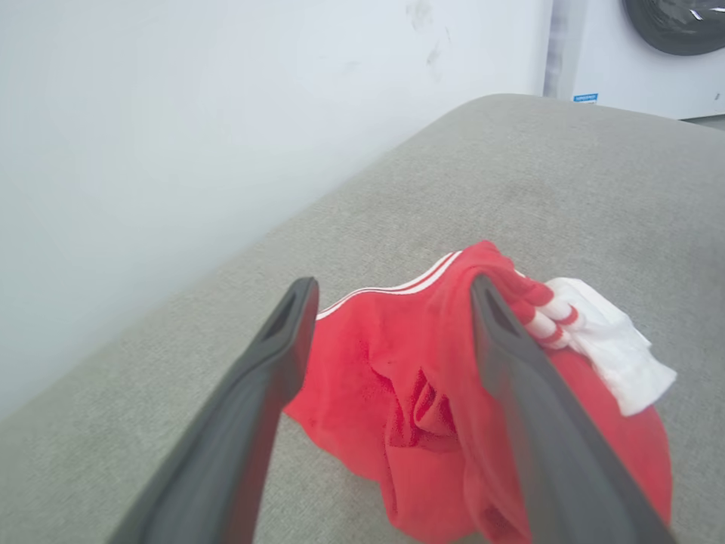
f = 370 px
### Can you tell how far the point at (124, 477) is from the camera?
~0.244 meters

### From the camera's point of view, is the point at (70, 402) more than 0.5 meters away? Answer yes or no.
No

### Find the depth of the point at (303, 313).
~0.092 meters

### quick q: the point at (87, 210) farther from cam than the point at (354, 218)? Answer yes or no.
Yes

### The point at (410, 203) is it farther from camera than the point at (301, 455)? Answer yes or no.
Yes

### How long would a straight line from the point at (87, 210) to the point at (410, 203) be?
~0.380 meters

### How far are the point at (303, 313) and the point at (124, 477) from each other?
~0.235 meters

